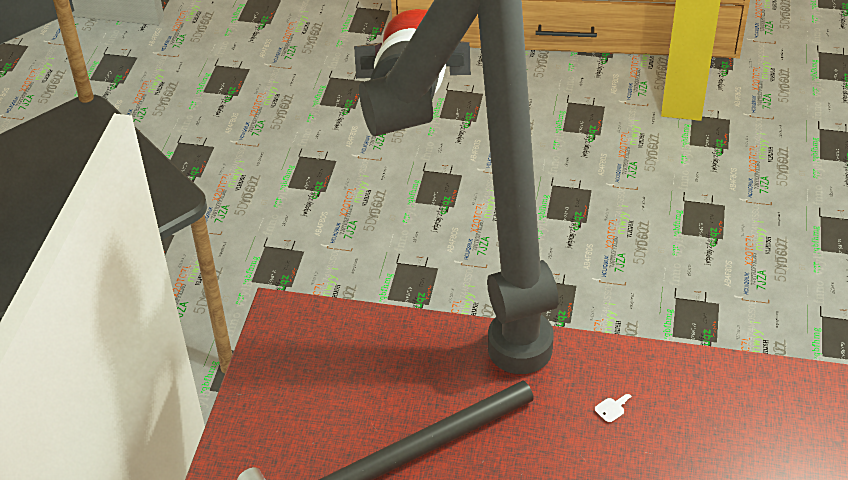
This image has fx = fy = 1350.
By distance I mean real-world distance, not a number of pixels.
distance from the spot at pixel (394, 465) to the spot at pixel (616, 255) is roughly 5.1 ft
The segment joining the key @ (611, 409) and the spot at pixel (427, 0) has a length of 6.6 ft.
Measured point to point, the spot at pixel (516, 101) and the spot at pixel (506, 296) are 0.7 ft apart.
